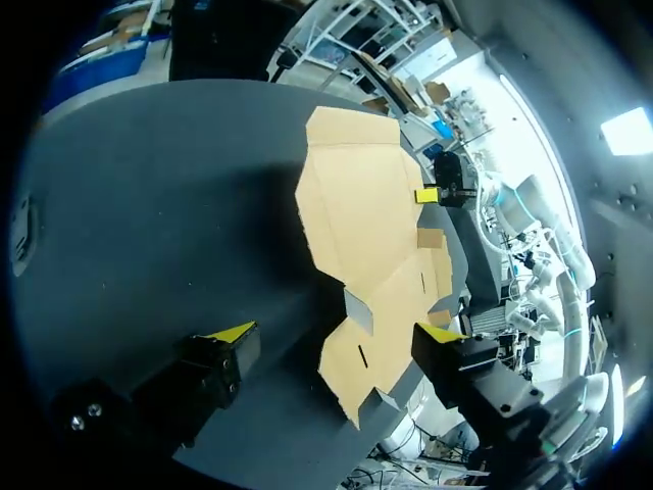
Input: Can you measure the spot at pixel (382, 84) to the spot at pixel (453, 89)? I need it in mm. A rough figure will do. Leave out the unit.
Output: 3816
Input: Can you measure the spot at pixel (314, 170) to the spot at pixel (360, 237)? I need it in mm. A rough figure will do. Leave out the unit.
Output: 94
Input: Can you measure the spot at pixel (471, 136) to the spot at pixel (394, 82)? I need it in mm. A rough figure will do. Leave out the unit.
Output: 3553
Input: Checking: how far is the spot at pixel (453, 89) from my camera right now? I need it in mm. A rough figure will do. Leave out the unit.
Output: 3097
